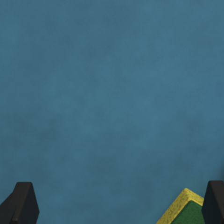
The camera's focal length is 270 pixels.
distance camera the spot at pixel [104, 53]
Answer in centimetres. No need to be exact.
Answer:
25 centimeters
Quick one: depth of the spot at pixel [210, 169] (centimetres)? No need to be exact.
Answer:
29 centimeters
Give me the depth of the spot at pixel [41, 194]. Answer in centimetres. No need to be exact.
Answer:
30 centimeters
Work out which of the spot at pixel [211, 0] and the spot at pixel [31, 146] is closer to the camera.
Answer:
the spot at pixel [211, 0]
